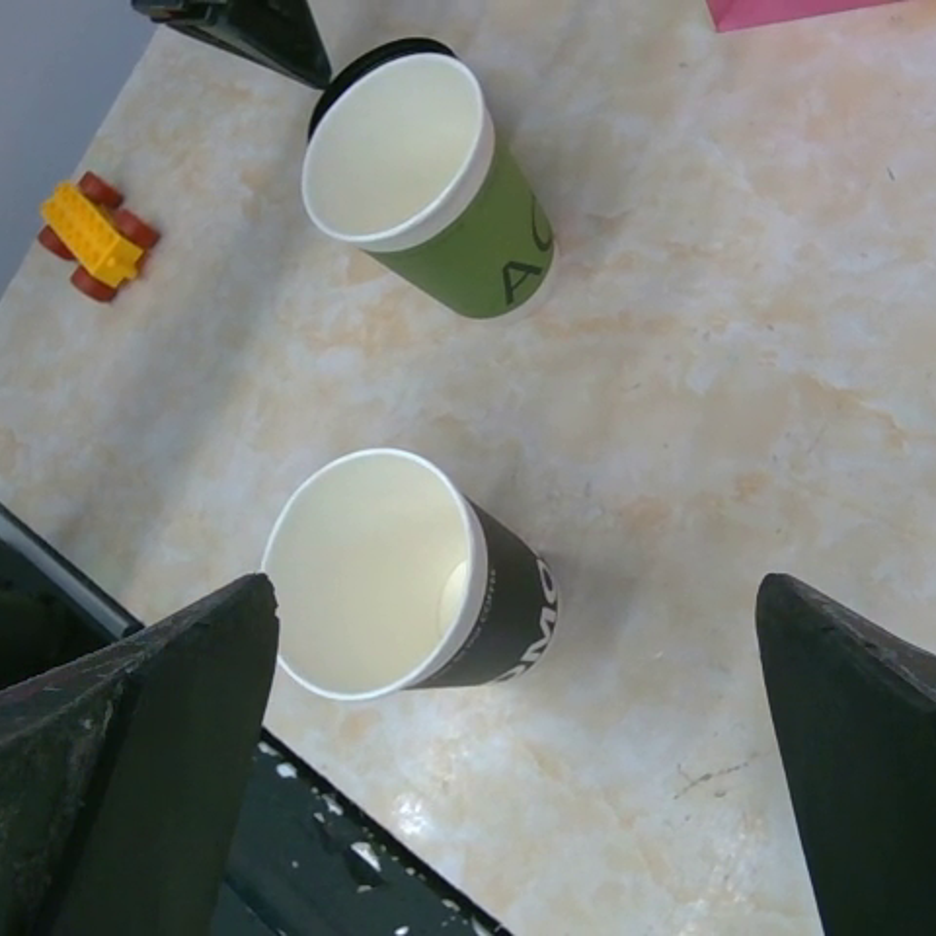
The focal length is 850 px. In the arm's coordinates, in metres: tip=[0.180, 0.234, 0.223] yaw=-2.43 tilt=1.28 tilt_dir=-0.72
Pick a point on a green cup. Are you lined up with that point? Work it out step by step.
Green cup: at (420, 121)
Going straight down, the gripper lands at: (754, 708)
Gap right in the image ≈ -0.103 m
Gap up in the image ≈ 0.249 m
Image right, in the arm's axes = (cos(yaw), sin(yaw)) = (cos(-2.43), sin(-2.43)) = (-0.757, -0.653)
Image up, in the arm's axes = (-sin(yaw), cos(yaw)) = (0.653, -0.757)
Move = gap right × image right + gap up × image up = -0.103 × (-0.757, -0.653) + 0.249 × (0.653, -0.757) = (0.241, -0.121) m
Target = tip + move = (0.180, 0.234) + (0.241, -0.121) = (0.421, 0.113) m
Length of the move = √(0.241² + (-0.121)²) = 0.270 m
Lined up (within 0.02 m)? 0.270 ≥ 0.02, so no
